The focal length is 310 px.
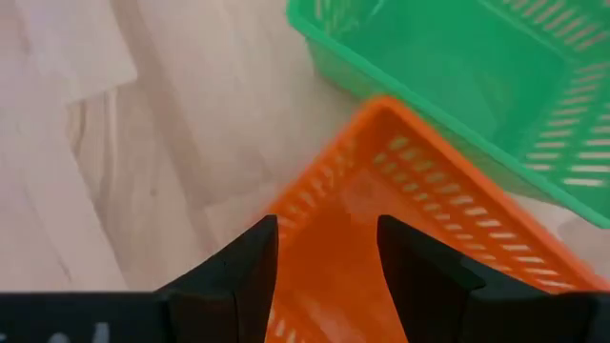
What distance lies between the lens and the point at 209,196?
0.526 feet

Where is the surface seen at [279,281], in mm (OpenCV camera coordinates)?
(-12, 56, 158)

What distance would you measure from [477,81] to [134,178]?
0.19 meters

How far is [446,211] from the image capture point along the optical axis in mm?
145

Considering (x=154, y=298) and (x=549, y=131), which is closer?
(x=154, y=298)

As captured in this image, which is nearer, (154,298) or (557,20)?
(154,298)

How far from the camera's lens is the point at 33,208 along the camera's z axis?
0.15 metres

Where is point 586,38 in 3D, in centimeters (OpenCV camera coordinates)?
(15.2, -7.2, 16.5)

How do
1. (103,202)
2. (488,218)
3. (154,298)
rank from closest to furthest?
1. (154,298)
2. (488,218)
3. (103,202)

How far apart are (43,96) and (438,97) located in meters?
0.21

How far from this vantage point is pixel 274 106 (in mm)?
164

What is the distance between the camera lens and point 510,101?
0.559 ft

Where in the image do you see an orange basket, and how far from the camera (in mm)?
[348, 243], 162 mm

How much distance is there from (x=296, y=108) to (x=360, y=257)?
0.09m

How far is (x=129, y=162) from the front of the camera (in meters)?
0.16

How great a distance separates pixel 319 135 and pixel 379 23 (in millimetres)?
70

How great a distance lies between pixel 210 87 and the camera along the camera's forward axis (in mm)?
163

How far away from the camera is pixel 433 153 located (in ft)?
0.39
